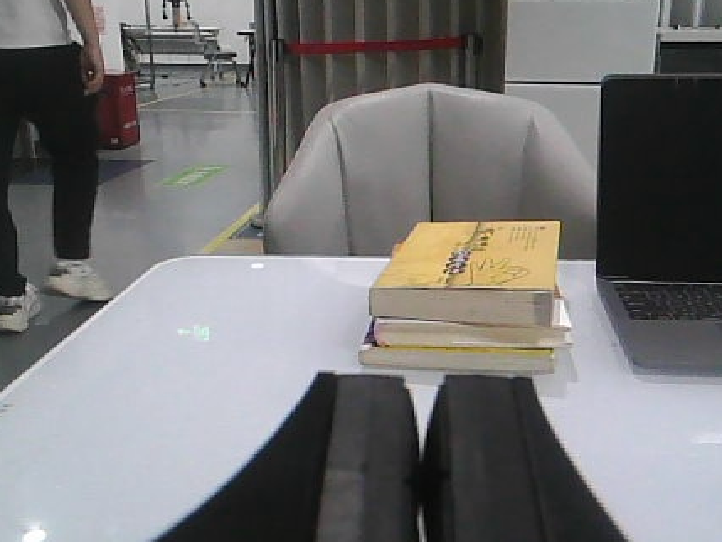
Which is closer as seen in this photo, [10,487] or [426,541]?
[426,541]

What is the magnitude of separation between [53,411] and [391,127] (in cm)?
72.0

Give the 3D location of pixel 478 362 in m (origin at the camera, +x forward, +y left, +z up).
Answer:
(0.646, -0.093, -0.072)

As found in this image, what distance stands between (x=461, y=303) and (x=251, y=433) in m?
0.188

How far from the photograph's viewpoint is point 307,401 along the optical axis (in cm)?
11.0

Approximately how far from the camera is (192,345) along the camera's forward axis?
0.714 metres

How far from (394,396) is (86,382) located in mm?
584

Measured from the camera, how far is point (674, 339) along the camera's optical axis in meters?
0.671

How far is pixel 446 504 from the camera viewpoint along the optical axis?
0.086 metres

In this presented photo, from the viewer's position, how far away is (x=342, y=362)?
67.2 cm

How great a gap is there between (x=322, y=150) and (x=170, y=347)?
1.720ft

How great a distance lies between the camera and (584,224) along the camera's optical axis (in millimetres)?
1100

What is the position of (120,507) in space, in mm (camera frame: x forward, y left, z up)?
(487, 136, -134)

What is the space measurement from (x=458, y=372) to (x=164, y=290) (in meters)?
0.352

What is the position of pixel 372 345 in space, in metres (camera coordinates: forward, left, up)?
(0.661, -0.010, -0.060)

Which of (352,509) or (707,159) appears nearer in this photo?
(352,509)

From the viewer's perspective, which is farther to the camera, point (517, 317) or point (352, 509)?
point (517, 317)

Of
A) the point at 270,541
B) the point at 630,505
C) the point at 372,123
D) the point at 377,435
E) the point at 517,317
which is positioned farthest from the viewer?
the point at 372,123

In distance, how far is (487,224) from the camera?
2.678 ft

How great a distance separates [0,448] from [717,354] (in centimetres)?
52.4

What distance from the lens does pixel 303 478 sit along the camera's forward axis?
0.297ft

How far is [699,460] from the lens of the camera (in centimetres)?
51.0

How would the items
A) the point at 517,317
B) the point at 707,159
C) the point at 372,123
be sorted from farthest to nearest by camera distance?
the point at 372,123
the point at 707,159
the point at 517,317
